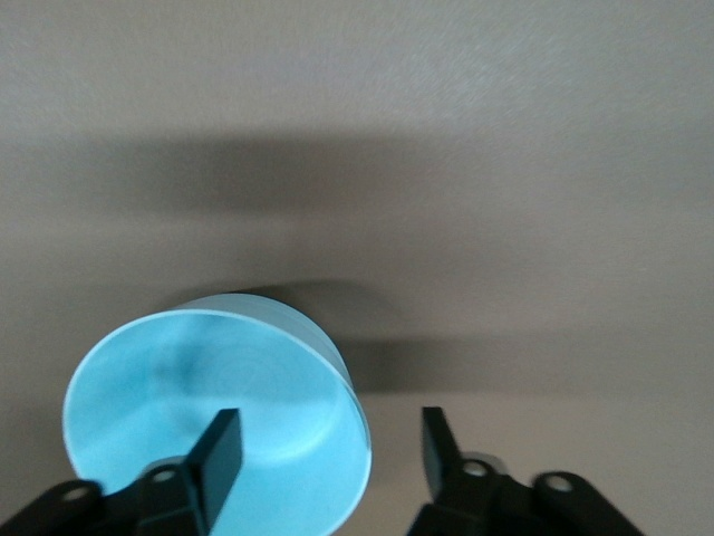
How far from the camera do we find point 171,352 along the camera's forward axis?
206 millimetres

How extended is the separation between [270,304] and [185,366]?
60mm

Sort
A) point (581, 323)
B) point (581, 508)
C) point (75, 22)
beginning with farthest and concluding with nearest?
point (581, 323) → point (75, 22) → point (581, 508)

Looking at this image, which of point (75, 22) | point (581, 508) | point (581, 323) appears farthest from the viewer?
point (581, 323)

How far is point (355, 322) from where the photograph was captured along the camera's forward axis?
0.656 ft

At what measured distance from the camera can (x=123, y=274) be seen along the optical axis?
195mm

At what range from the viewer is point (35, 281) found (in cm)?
19.8

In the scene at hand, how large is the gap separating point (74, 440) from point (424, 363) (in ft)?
0.496

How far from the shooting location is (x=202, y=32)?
0.162 meters

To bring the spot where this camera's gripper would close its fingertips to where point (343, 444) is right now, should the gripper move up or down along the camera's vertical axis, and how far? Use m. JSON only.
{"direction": "down", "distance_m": 0.021}

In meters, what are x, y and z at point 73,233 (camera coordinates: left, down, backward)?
(0.128, -0.016, -0.190)

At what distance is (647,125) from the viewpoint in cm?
16.7

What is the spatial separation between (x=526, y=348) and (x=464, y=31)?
0.137 metres

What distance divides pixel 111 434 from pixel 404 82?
7.58 inches

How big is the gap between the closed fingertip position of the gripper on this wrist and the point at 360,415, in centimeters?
1.2

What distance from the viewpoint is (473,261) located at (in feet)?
0.616

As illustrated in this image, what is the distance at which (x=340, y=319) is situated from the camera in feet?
0.656

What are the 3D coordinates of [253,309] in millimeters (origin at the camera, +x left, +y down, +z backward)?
(42, 16, -172)

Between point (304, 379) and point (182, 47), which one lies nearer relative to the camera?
point (182, 47)

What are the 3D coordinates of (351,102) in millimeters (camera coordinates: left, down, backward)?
(3, -65, -168)

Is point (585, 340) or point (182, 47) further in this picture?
point (585, 340)

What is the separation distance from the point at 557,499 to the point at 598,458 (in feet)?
0.491

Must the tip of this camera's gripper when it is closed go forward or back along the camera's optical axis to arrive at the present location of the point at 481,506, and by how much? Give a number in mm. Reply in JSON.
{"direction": "back", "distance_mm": 68}

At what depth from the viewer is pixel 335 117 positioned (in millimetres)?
171

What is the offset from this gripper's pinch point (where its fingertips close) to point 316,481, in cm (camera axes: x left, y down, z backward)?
(0.9, 3.8, -3.5)

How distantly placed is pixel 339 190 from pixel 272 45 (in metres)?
0.060

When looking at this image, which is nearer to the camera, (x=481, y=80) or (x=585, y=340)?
(x=481, y=80)
